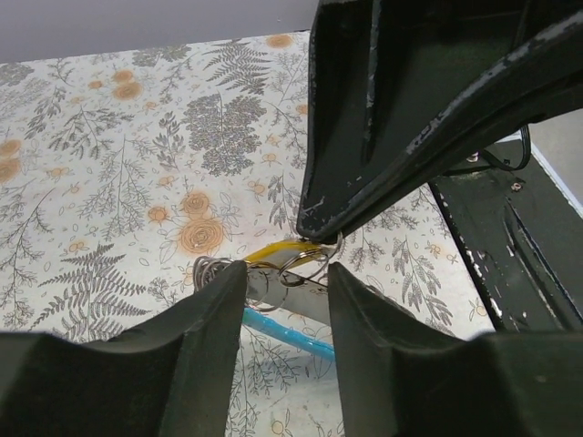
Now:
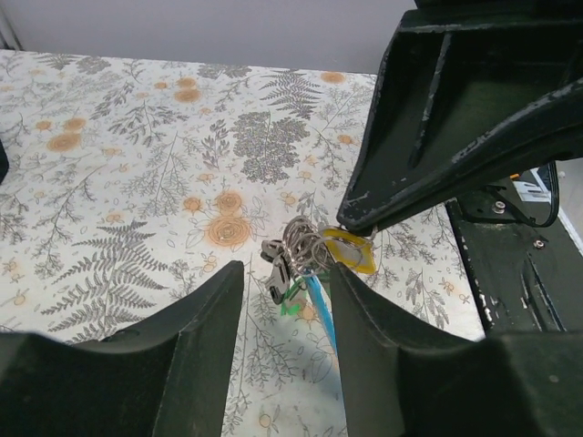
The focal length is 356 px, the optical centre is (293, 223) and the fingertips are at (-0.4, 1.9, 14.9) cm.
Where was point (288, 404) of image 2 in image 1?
[297, 405]
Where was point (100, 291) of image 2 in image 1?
[80, 330]
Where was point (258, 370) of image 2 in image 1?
[260, 377]
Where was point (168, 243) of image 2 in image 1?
[142, 262]
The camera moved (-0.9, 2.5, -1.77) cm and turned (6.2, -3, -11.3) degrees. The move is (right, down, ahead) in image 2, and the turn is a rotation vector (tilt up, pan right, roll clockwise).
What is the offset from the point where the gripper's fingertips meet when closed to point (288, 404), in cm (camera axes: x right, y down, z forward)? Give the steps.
Same point in image 1: (297, 405)
Lens distortion: small
With the camera's turn undone = (297, 405) rotated by (-6.2, 3, 11.3) degrees = (274, 455)
Parallax in y = 455 - 404 = 51 px
Pixels from centre = 455 - 223 = 232 px
Depth = (focal length * move down - pixels from centre * move ahead) / parallax = (356 * 2.5 - 232 * (-1.77)) / 51 = (890 - (-410.64)) / 51 = 1300.64 / 51 = 25.5 cm
Right of the camera ≈ -0.4 cm
Down from the camera ≈ 13.2 cm
From the fingertips = (right, down, depth) - fingertips = (-0.4, 13.2, 25.5) - (-0.4, 1.9, 14.9) = (0.0, 11.3, 10.6) cm
Is that point where the fingertips would close? no
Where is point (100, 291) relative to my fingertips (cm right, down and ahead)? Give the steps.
Same point in image 1: (80, 330)
Lens distortion: small
With the camera's turn undone = (80, 330) rotated by (-6.2, 3, 11.3) degrees = (78, 326)
Parallax in y = 326 - 291 = 35 px
Pixels from centre = 326 - 223 = 103 px
Depth = (focal length * move down - pixels from centre * move ahead) / parallax = (356 * 2.5 - 103 * (-1.77)) / 35 = (890 - (-182.31)) / 35 = 1072.31 / 35 = 30.6 cm
Right of the camera ≈ -16.8 cm
Down from the camera ≈ 6.0 cm
From the fingertips = (right, down, depth) - fingertips = (-16.8, 6.0, 30.6) - (-0.4, 1.9, 14.9) = (-16.4, 4.1, 15.7) cm
Is that point where the fingertips would close? no
